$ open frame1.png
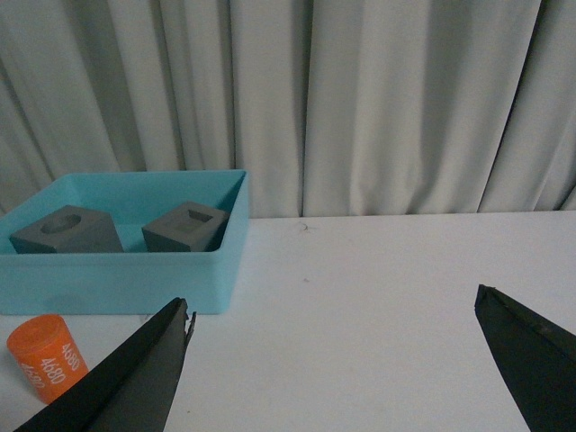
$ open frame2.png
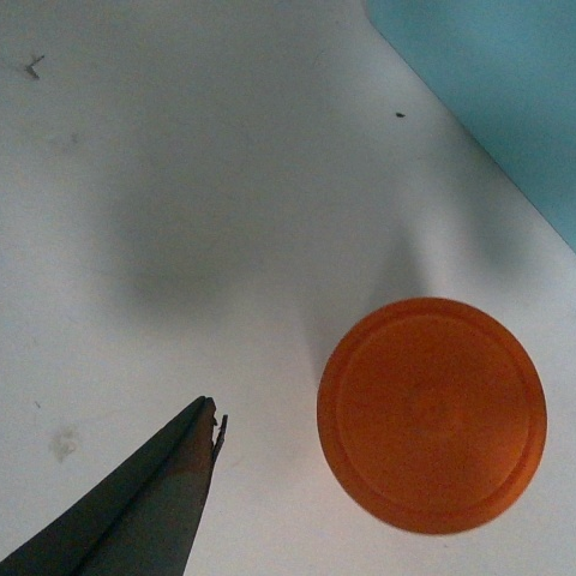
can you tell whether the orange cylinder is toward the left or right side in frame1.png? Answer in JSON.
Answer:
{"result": "left"}
